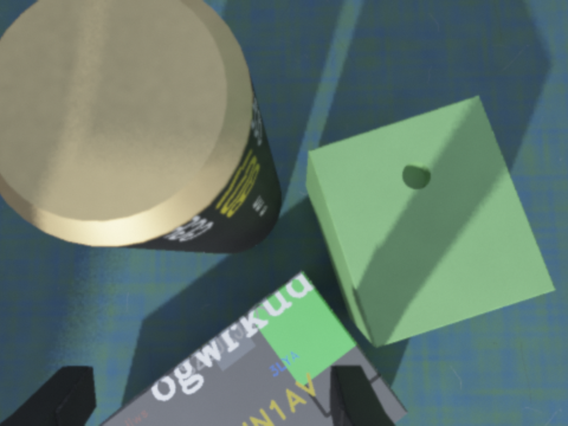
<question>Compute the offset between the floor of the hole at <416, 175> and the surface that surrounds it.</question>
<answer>0.6 centimetres</answer>
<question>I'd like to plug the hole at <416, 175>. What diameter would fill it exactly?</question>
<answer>0.9 centimetres</answer>
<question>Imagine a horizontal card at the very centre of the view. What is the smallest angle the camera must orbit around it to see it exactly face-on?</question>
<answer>7 degrees</answer>
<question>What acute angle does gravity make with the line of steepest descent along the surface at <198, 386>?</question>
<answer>90 degrees</answer>
